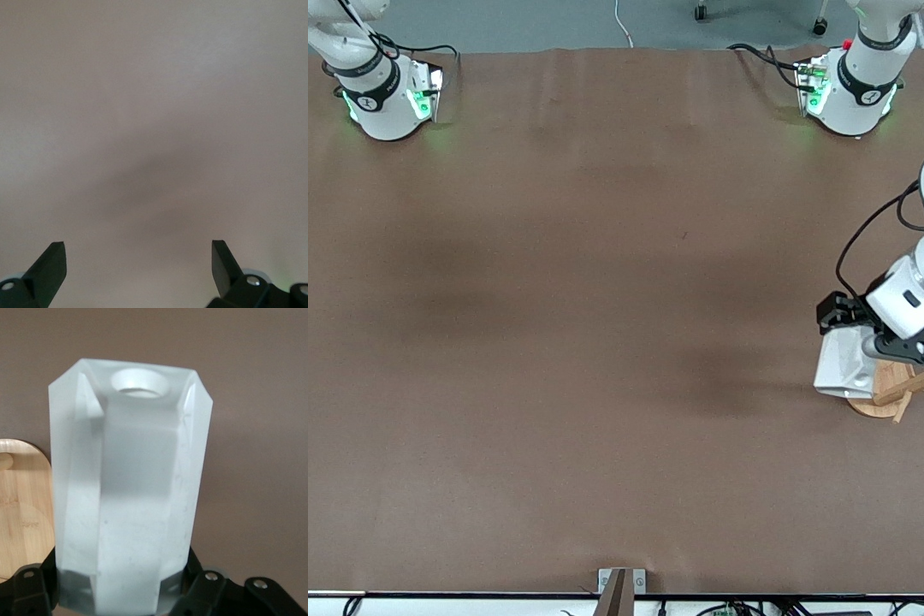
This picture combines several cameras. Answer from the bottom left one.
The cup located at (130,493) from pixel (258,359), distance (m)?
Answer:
0.419 m
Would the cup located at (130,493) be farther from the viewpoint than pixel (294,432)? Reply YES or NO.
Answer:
NO
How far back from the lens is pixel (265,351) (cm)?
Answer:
Depth: 42.9 cm.
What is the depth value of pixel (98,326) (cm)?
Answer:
Around 36.6 cm.
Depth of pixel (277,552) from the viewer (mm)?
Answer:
It's 468 mm away.
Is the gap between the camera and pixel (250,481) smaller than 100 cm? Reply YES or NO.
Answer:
YES
